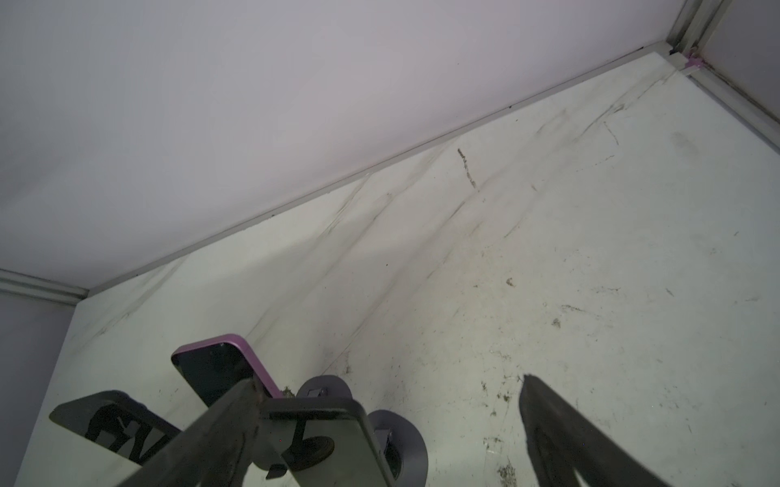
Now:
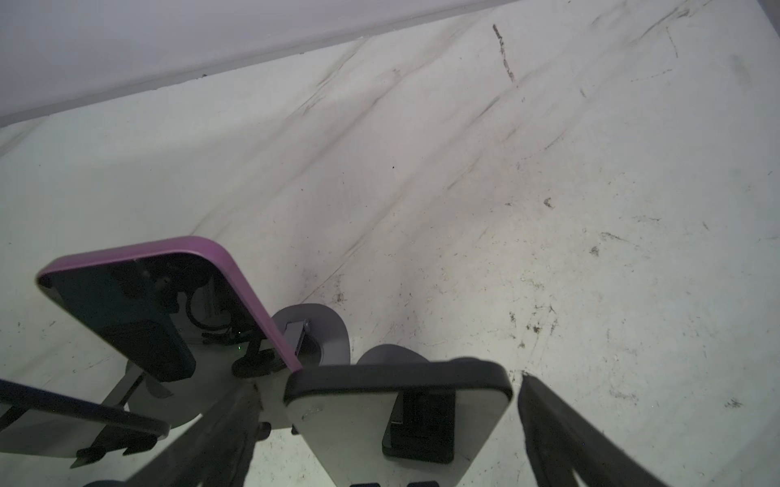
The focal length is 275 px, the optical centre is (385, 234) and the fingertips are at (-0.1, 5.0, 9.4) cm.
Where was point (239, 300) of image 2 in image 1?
[254, 371]
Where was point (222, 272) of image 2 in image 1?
[243, 354]
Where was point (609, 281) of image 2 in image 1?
[573, 351]
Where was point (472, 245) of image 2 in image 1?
[447, 323]
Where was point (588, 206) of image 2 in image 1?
[546, 282]
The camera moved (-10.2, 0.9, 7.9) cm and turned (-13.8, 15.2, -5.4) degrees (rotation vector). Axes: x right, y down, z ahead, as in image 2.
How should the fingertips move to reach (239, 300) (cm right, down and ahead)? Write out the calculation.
In image 1: (254, 371)
Lens distortion: small
With the camera's turn undone = (254, 371) rotated by (13.8, -15.2, 5.4) degrees = (155, 295)
Shift in x = 155 - 239 = -84 px
Pixels from centre = 155 - 385 = -230 px
Depth = (focal length * move right - pixels from centre * move ahead) / shift = (275 * (-10.2) - (-230) * 7.9) / (-84) = (-2805 - (-1817)) / (-84) = -988 / (-84) = 11.8 cm
Right of the camera: about -6.3 cm
Down from the camera: about 2.6 cm
From the fingertips = (right, down, depth) - fingertips = (-6.3, 2.6, 11.8) - (-0.1, 5.0, 9.4) = (-6.2, -2.4, 2.4) cm
Between the fingers? no
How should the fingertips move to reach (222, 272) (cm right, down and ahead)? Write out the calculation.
In image 1: (243, 354)
Lens distortion: small
With the camera's turn undone = (243, 354) rotated by (13.8, -15.2, 5.4) degrees = (140, 278)
Shift in x = 140 - 222 = -82 px
Pixels from centre = 140 - 385 = -245 px
Depth = (focal length * move right - pixels from centre * move ahead) / shift = (275 * (-10.2) - (-245) * 7.9) / (-82) = (-2805 - (-1935.5)) / (-82) = -869.5 / (-82) = 10.6 cm
Right of the camera = (x - centre x) * depth / focal length = (222 - 385) * 10.6 / 275 = -6.3 cm
Down from the camera = (y - centre y) * depth / focal length = (272 - 234) * 10.6 / 275 = 1.5 cm
From the fingertips = (right, down, depth) - fingertips = (-6.3, 1.5, 10.6) - (-0.1, 5.0, 9.4) = (-6.2, -3.5, 1.2) cm
Between the fingers? no
